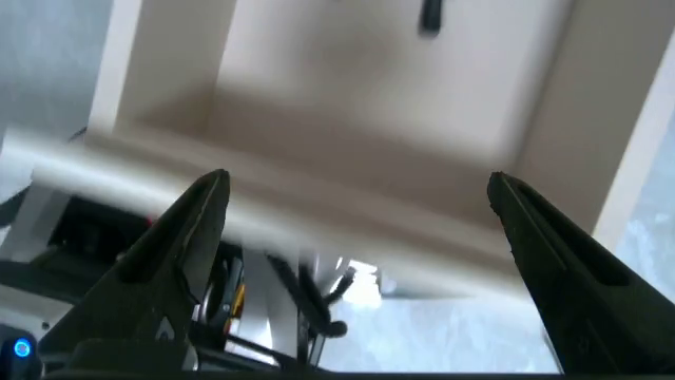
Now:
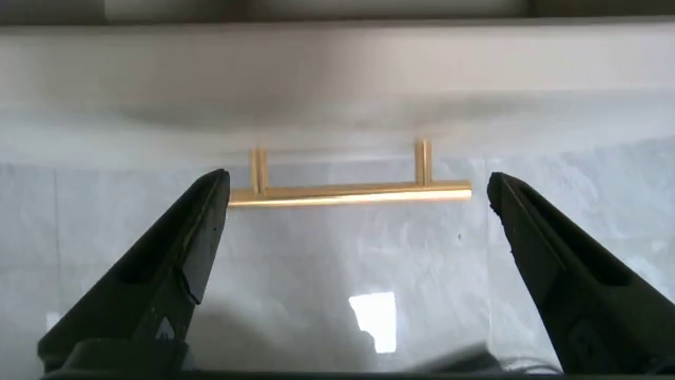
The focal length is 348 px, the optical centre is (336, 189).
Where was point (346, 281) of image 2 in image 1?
hidden
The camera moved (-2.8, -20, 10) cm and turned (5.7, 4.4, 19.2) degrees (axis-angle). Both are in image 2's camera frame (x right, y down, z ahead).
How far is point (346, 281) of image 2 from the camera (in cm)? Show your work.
Match in image 1: hidden, so can't triangulate
Depth: about 60.2 cm
